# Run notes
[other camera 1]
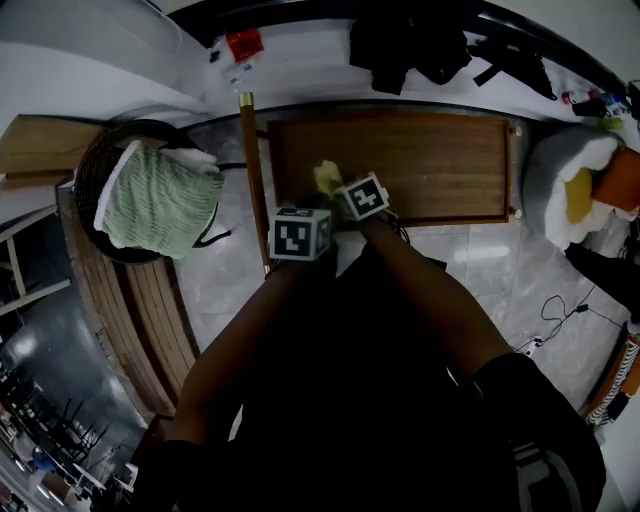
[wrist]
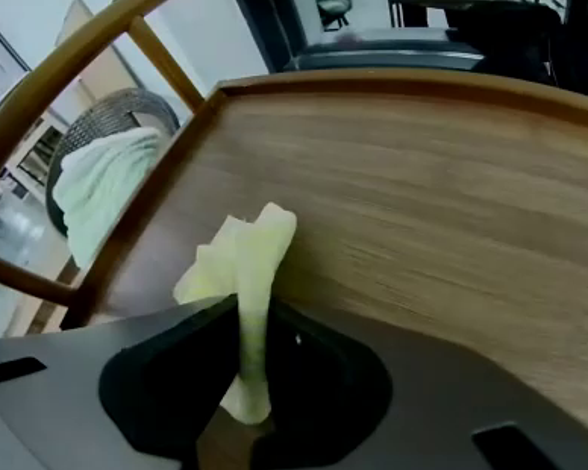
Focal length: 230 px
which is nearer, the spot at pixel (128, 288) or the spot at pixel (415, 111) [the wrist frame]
the spot at pixel (415, 111)
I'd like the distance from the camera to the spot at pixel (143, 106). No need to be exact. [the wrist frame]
about 53 cm
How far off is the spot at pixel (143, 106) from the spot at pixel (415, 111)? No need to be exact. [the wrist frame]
about 73 cm
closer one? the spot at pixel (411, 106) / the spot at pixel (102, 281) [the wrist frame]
the spot at pixel (411, 106)
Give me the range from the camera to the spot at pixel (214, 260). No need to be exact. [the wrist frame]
about 12 cm
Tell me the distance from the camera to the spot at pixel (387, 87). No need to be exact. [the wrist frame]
about 13 cm
